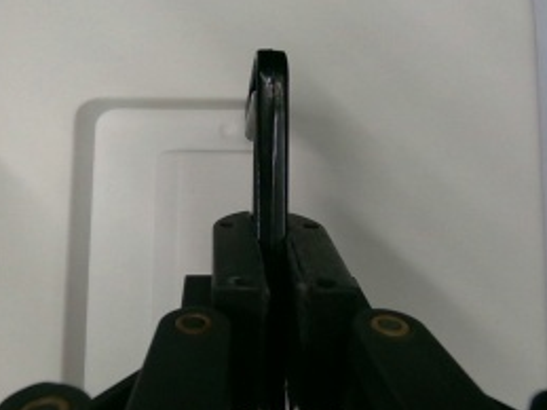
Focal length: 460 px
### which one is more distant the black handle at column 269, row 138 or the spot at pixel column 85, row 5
spot at pixel column 85, row 5

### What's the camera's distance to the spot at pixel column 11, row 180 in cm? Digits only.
14.8

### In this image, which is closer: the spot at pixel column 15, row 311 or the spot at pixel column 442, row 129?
spot at pixel column 15, row 311

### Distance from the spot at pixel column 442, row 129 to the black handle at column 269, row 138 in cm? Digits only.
9.8

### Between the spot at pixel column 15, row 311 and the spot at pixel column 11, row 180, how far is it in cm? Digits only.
4.5

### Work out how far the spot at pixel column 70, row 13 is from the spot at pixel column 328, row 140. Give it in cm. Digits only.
10.3

